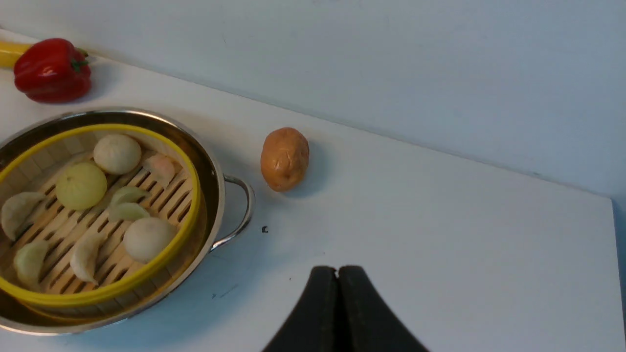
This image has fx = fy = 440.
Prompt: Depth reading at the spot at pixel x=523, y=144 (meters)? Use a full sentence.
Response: From the lens, the spot at pixel x=523, y=144 is about 0.600 m away.

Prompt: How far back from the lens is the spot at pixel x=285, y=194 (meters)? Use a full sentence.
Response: Relative to the camera, the spot at pixel x=285, y=194 sits at a depth of 0.585 m.

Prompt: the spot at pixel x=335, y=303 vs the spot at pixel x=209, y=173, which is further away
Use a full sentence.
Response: For the spot at pixel x=335, y=303 versus the spot at pixel x=209, y=173, the deeper object is the spot at pixel x=209, y=173.

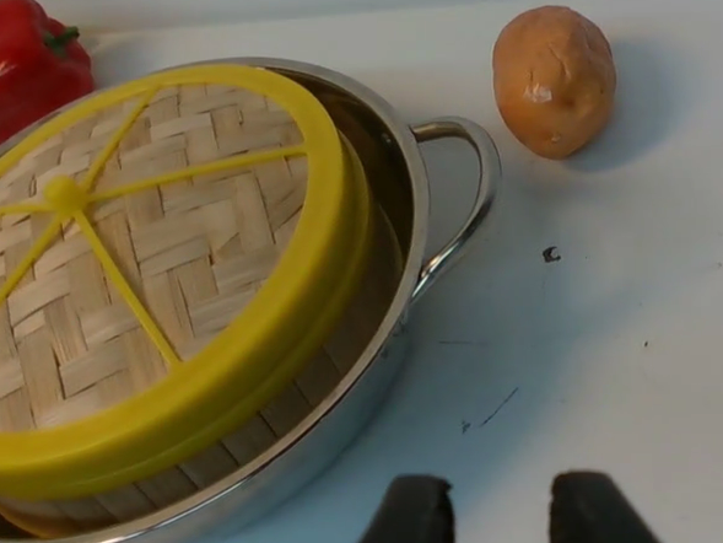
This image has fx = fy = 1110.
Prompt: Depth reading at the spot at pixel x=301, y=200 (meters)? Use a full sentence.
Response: From the lens, the spot at pixel x=301, y=200 is about 0.460 m away.

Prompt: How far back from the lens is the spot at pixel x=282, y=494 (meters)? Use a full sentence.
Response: Relative to the camera, the spot at pixel x=282, y=494 sits at a depth of 0.463 m.

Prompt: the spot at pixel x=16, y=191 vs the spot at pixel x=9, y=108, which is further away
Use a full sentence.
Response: For the spot at pixel x=16, y=191 versus the spot at pixel x=9, y=108, the deeper object is the spot at pixel x=9, y=108.

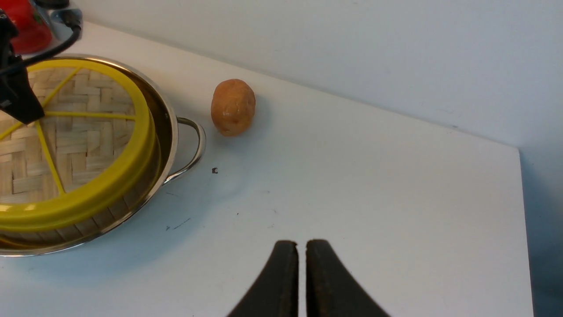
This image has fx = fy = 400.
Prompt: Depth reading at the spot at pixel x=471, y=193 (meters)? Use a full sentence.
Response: From the lens, the spot at pixel x=471, y=193 is about 0.593 m away.

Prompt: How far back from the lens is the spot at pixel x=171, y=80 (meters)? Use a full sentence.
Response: Relative to the camera, the spot at pixel x=171, y=80 sits at a depth of 0.629 m.

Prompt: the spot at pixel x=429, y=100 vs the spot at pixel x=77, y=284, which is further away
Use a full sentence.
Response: For the spot at pixel x=429, y=100 versus the spot at pixel x=77, y=284, the deeper object is the spot at pixel x=429, y=100.

